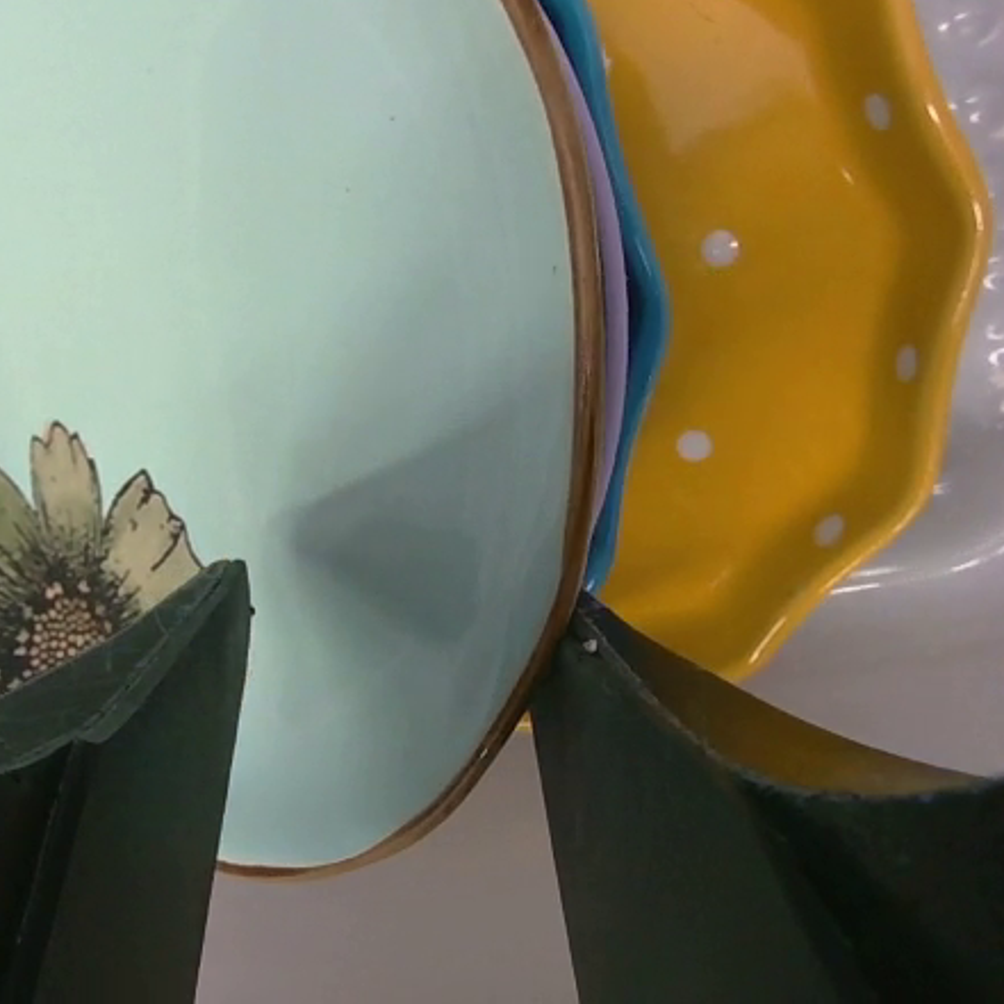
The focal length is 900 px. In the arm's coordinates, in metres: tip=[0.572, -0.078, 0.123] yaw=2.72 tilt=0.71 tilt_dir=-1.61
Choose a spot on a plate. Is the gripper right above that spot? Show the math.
Plate: pixel (811, 190)
Going straight down, the gripper lands at: (378, 579)
Error right in the image: about 0.067 m
Error up in the image: about 0.065 m
Image right, in the arm's axes = (cos(yaw), sin(yaw)) = (cos(2.72), sin(2.72)) = (-0.912, 0.409)
Image up, in the arm's axes = (-sin(yaw), cos(yaw)) = (-0.409, -0.912)
Move = error right * image right + error up * image up = 0.067 * (-0.912, 0.409) + 0.065 * (-0.409, -0.912) = (-0.088, -0.032) m
Target = tip + move = (0.572, -0.078) + (-0.088, -0.032) = (0.484, -0.110) m
Length of the move = sqrt((-0.088)^2 + (-0.032)^2) = 0.094 m
Lined up (within 0.02 m)? 0.094 >= 0.02, so no
